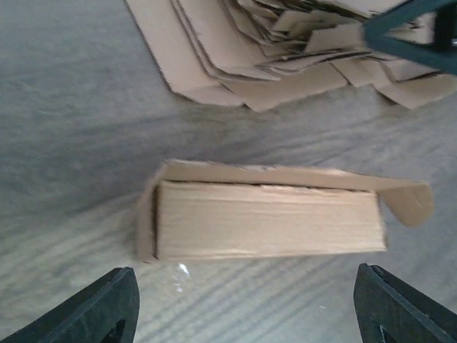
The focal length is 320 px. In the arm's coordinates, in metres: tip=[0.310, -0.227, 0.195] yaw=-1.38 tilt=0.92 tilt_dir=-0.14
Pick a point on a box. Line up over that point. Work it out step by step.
Box: at (203, 210)
Where the gripper would land: (157, 302)
Error right in the picture ≈ 0.010 m
Error up in the picture ≈ 0.050 m
Picture right, in the arm's axes = (cos(yaw), sin(yaw)) = (cos(-1.38), sin(-1.38)) = (0.190, -0.982)
Picture up, in the arm's axes = (-sin(yaw), cos(yaw)) = (0.982, 0.190)
Move = error right * picture right + error up * picture up = 0.010 * (0.190, -0.982) + 0.050 * (0.982, 0.190) = (0.051, 0.000) m
Target = tip + move = (0.310, -0.227) + (0.051, 0.000) = (0.361, -0.227) m
Distance to move = sqrt(0.051^2 + 0.000^2) = 0.051 m
Lined up before moving (within 0.02 m)? 0.051 >= 0.02, so no
